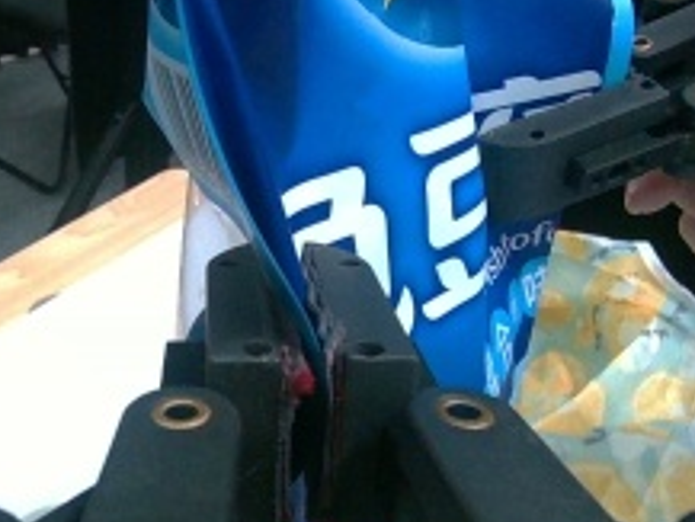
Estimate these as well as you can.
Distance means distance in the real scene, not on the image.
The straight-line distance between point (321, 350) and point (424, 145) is 4.6 centimeters.
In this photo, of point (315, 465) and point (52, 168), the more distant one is point (52, 168).
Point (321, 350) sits 8.8 centimeters from the camera.
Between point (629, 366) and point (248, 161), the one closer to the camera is point (248, 161).
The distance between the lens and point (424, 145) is 12.0 centimeters.
